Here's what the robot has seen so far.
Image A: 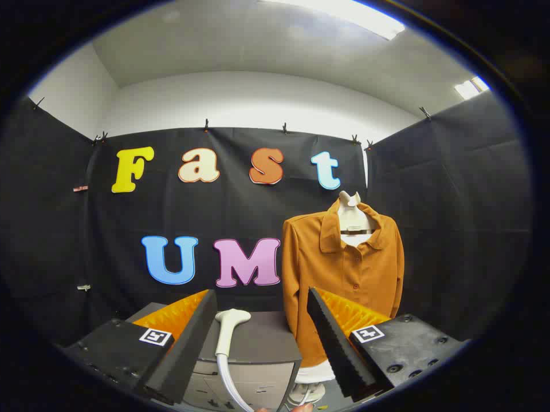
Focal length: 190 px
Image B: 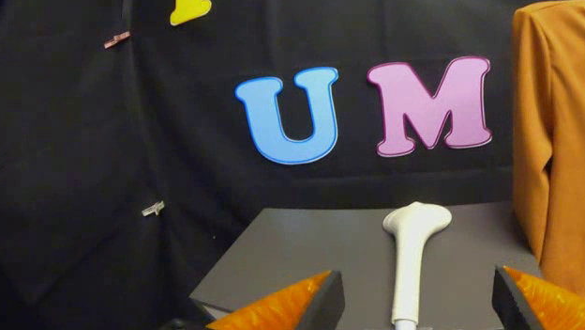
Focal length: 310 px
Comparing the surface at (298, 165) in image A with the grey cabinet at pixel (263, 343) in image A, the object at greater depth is the surface at (298, 165) in image A.
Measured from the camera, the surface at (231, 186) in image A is 38.7 inches away.
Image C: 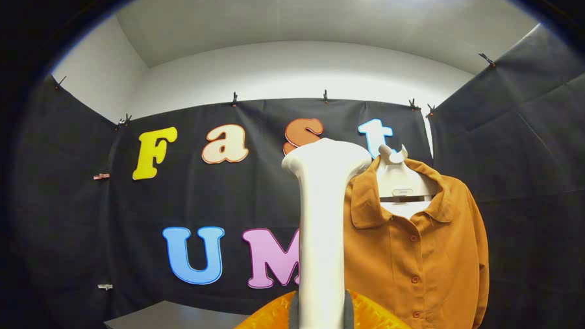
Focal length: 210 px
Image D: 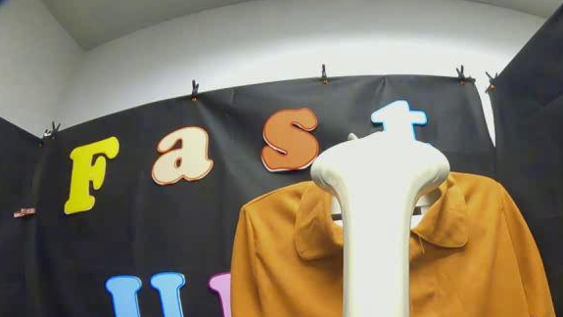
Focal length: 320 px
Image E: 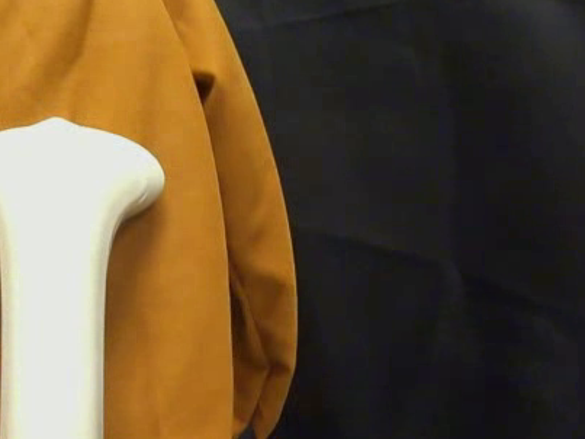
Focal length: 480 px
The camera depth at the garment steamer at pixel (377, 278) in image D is 4.7 inches.
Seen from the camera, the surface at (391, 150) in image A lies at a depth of 40.3 inches.
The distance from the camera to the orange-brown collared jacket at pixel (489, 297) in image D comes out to 11.6 inches.
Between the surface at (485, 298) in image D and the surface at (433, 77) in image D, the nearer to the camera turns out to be the surface at (485, 298) in image D.
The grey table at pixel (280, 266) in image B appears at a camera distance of 19.4 inches.
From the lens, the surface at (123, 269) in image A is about 28.8 inches away.
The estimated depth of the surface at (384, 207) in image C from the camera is 14.6 inches.
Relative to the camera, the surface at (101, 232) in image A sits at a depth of 28.2 inches.
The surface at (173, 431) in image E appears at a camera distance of 10.1 inches.
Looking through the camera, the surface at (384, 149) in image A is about 42.7 inches away.
